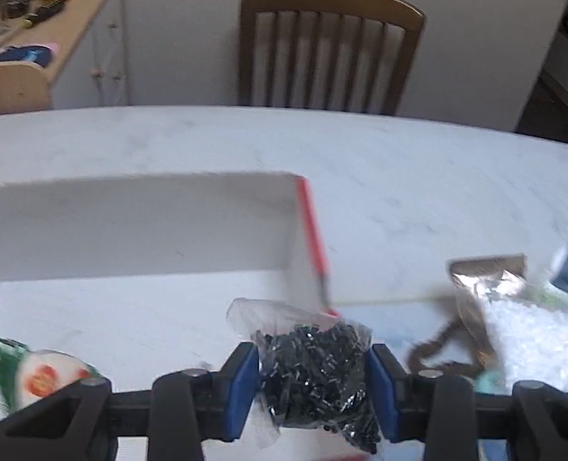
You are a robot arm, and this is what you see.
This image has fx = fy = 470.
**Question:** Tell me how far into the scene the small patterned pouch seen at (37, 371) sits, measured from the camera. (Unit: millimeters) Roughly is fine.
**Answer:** About 236 mm

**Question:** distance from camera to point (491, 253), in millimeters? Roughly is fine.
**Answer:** About 434 mm

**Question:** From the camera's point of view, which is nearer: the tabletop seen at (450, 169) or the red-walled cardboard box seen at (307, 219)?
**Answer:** The red-walled cardboard box

